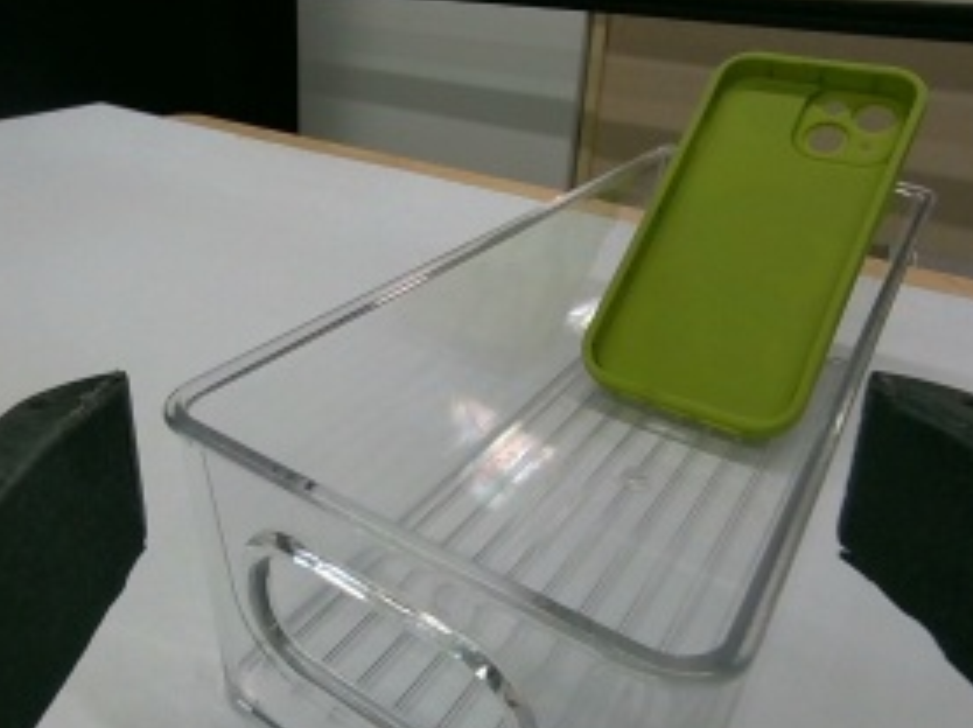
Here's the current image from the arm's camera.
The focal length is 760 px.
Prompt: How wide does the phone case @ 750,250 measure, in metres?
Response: approximately 0.075 metres

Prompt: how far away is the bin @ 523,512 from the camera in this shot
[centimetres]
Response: approximately 21.6 centimetres

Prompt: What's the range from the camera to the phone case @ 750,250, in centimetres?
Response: approximately 27.4 centimetres

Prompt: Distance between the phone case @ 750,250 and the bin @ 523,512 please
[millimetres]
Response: approximately 135 millimetres

